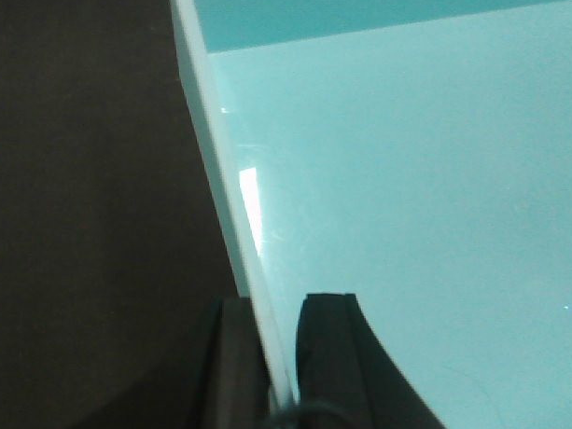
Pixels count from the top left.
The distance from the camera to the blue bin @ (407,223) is 21.7 cm.
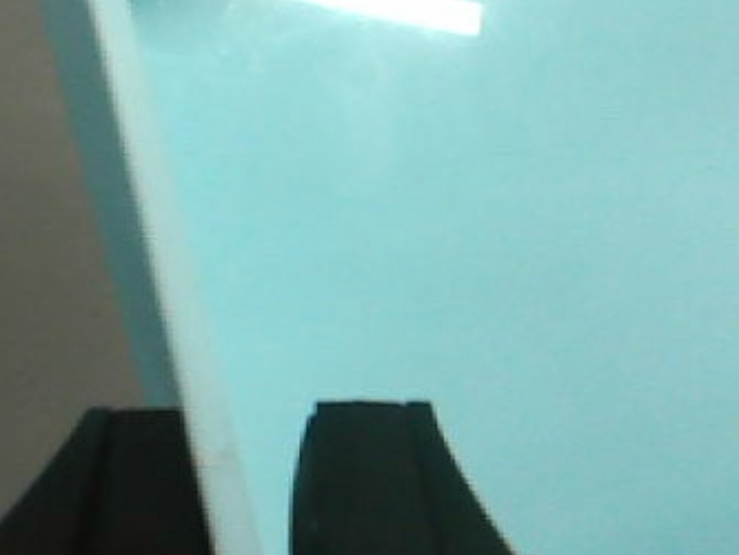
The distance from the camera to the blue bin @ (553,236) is 22.6 cm.
